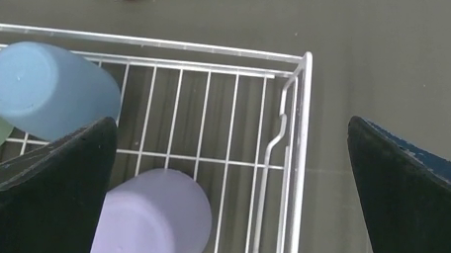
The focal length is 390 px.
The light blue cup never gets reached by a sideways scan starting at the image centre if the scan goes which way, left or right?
Right
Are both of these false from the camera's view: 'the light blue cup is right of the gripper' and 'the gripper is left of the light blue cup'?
Yes
